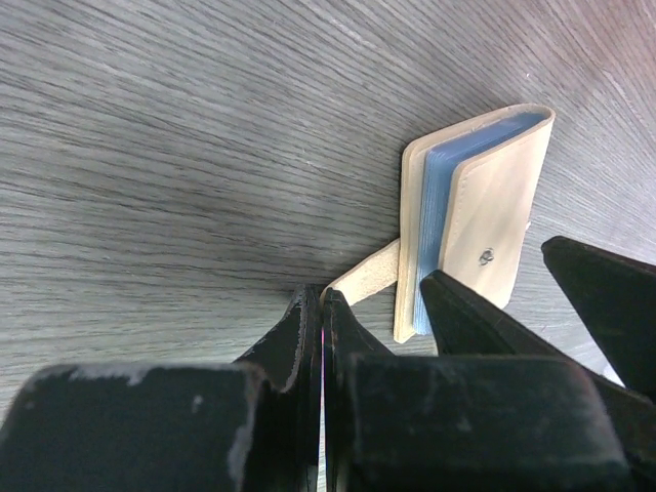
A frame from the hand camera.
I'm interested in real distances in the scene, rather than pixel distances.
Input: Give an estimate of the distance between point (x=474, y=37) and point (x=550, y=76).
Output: 6.4 centimetres
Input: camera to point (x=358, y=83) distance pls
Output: 12.5 centimetres
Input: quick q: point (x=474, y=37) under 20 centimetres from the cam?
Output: yes
